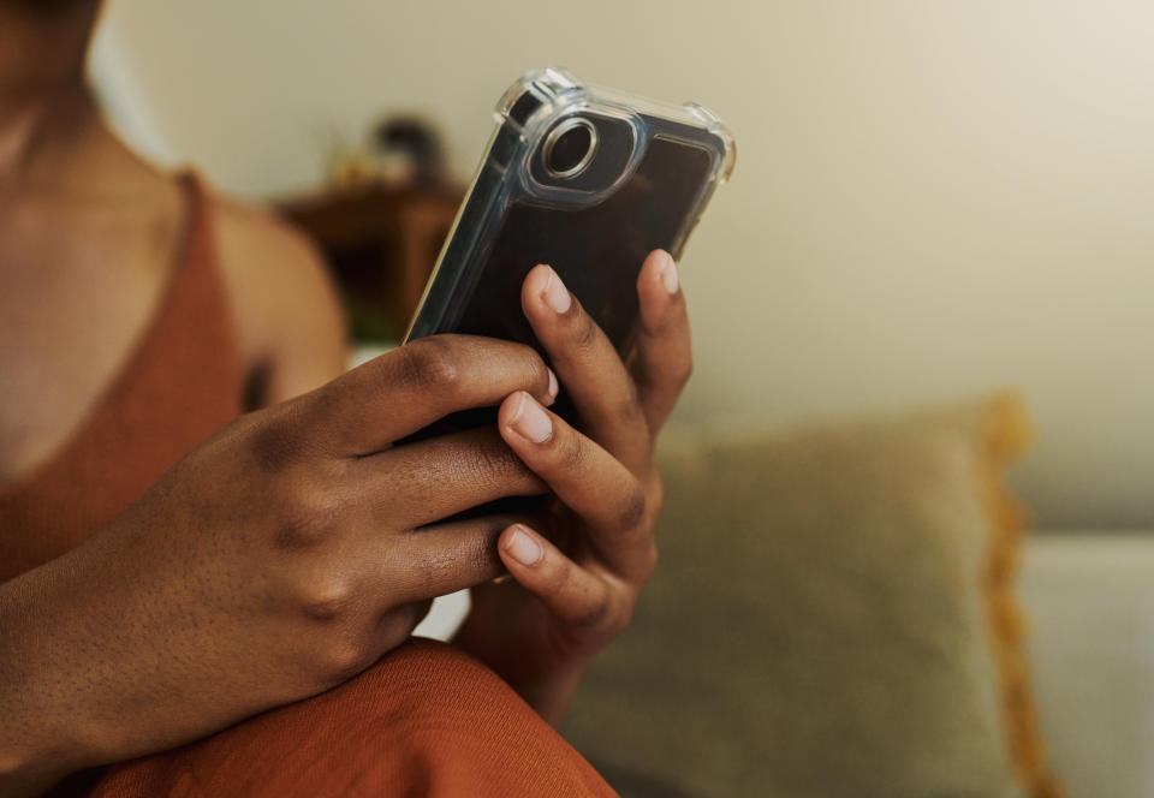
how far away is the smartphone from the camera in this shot 32.9 cm
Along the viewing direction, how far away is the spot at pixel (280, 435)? 29.6 cm
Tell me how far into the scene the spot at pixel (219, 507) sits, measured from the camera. 29.9 cm
